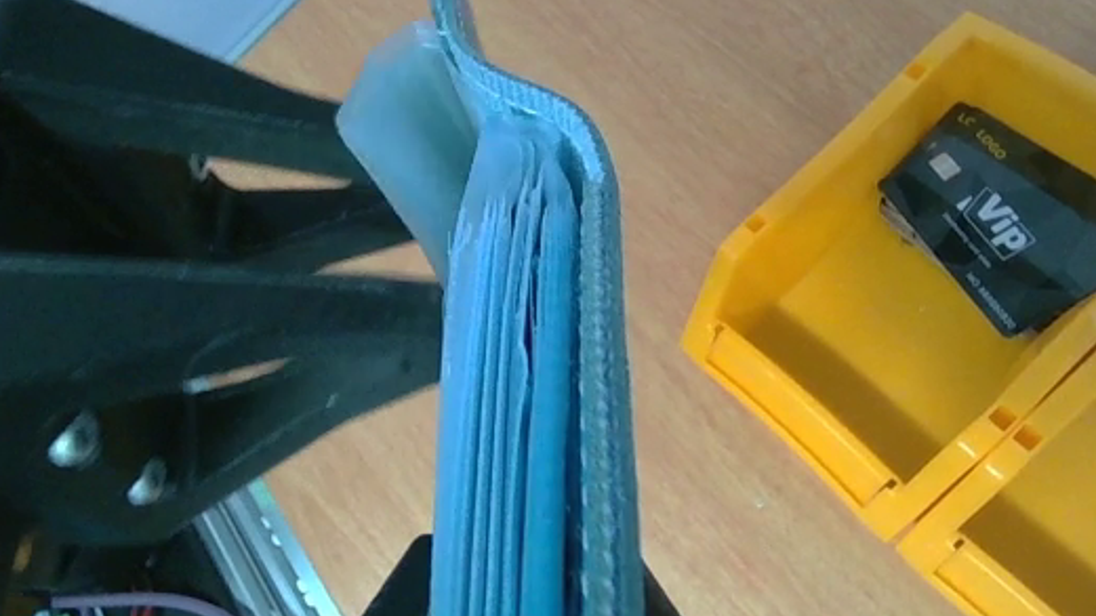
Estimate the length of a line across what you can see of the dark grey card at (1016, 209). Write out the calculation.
True span ≈ 6.6 cm
Endpoints: (951, 275), (1064, 162)
Span in pixels = √((1064 − 951)² + (275 − 162)²) = 160 px
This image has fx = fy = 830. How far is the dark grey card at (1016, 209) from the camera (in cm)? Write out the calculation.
Distance = focal length × true span / span in pixels = 830 × 6.6 / 160 = 34.2 cm
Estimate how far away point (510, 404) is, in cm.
6.8
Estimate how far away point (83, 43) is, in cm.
12.5
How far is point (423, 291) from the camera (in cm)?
11.7
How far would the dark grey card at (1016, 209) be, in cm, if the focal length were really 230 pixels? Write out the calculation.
Distance = focal length × true span / span in pixels = 230 × 6.6 / 160 = 9.5 cm
